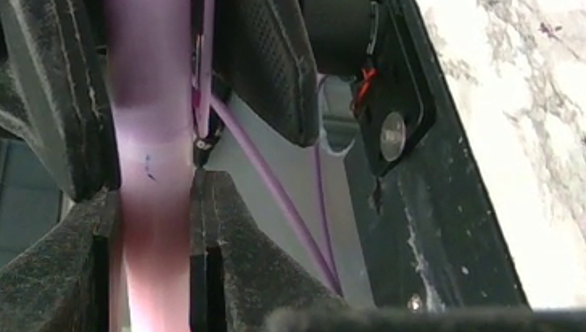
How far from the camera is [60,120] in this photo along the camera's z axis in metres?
0.089

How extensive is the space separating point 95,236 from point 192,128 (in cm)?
3.8

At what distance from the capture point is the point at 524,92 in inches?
13.51

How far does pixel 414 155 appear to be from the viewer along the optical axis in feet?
1.415

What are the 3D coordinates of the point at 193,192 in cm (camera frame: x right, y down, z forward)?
(-1.9, 0.5, 13.1)

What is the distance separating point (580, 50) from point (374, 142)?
0.175 metres

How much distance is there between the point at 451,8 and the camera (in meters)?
0.405

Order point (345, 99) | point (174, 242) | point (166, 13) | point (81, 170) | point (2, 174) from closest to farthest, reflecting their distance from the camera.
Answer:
point (81, 170) < point (166, 13) < point (174, 242) < point (345, 99) < point (2, 174)

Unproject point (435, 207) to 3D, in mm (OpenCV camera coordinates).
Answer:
(78, 22, 409)

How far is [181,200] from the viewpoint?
139mm

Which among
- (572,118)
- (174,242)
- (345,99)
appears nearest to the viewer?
(174,242)

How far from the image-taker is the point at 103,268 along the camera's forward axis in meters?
0.091

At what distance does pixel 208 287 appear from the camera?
0.286ft

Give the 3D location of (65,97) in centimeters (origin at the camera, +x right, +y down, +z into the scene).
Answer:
(-3.0, -0.9, 8.8)

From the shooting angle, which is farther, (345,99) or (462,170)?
(345,99)

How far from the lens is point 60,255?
9.3 cm

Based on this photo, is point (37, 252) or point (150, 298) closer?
point (37, 252)

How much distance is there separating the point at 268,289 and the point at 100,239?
0.029 m

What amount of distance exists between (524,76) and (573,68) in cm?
3.3

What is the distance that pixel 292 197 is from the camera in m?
0.618

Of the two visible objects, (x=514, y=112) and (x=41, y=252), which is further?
(x=514, y=112)

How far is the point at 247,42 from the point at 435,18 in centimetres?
33.0
